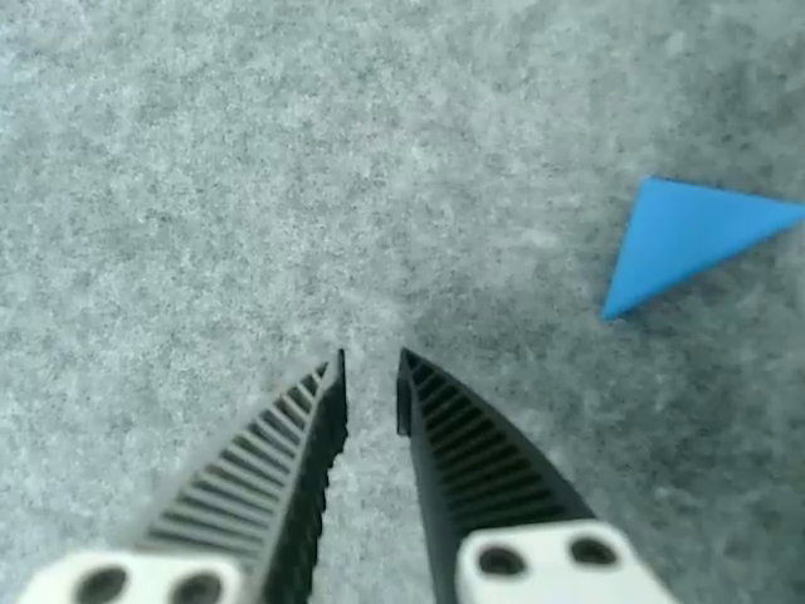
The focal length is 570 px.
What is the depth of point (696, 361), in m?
0.122
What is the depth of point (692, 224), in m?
0.122
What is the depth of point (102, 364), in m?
0.158
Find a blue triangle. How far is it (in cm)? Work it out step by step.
Pixel: (692, 240)
Opposite edges: (661, 179), (706, 267)
Size in the image = sqrt((706 - 661)^2 + (267 - 179)^2) = 99 px
Real size ≈ 2.1 cm
Depth = focal length * real size / size in the image = 570 * 2.1 / 99 = 12.1 cm
